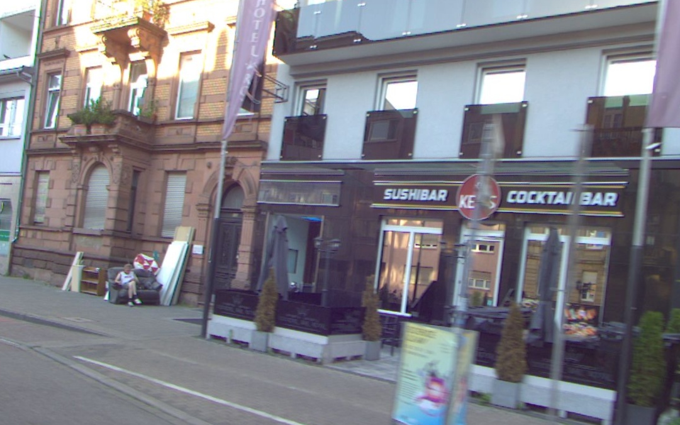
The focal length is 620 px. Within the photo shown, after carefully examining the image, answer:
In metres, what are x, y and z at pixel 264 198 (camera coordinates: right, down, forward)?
(-2.13, -0.35, 17.71)

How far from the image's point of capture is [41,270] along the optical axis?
77.4 ft

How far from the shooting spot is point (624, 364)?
315 inches

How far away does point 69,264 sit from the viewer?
67.8 ft

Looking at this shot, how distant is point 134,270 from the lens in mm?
20214

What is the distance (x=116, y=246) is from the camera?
64.7 ft

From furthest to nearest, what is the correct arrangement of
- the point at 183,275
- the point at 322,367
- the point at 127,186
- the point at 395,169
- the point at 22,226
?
the point at 22,226 > the point at 127,186 > the point at 183,275 > the point at 395,169 > the point at 322,367

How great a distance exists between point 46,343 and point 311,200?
27.0 ft

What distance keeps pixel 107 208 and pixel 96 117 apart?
2.74m

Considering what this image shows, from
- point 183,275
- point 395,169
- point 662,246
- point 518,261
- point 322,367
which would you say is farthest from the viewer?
point 183,275

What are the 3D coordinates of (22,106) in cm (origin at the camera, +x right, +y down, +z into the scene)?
(-1345, -426, 2694)

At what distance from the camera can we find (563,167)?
13.0 m

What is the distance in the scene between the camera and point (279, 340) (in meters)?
11.3

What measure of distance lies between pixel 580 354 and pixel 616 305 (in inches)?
164

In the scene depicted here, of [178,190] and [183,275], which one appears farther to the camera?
[178,190]

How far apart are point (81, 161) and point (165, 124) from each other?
10.9 feet

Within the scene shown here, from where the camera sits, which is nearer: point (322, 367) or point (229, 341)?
point (322, 367)

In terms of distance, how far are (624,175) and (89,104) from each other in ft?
63.8

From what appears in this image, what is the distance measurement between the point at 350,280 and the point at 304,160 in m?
3.55

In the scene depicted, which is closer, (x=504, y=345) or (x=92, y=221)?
(x=504, y=345)

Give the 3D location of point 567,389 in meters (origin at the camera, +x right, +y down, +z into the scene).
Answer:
(3.15, 2.36, 8.38)

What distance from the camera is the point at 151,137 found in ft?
68.5

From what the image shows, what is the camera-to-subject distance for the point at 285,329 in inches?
446
